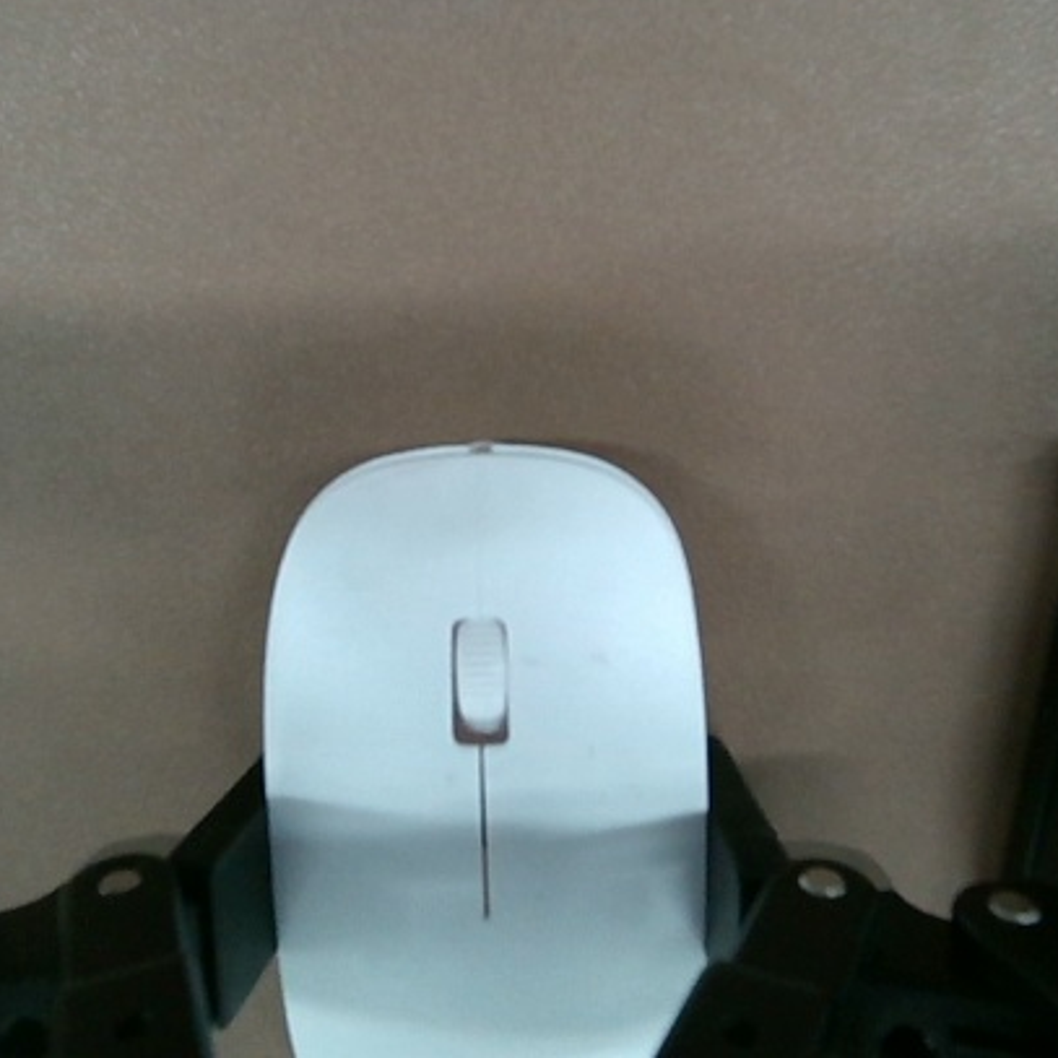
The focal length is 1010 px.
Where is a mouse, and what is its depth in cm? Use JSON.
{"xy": [484, 692], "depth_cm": 12.8}
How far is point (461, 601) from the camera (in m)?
0.128
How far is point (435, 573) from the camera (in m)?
0.128
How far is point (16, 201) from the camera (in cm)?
13.4
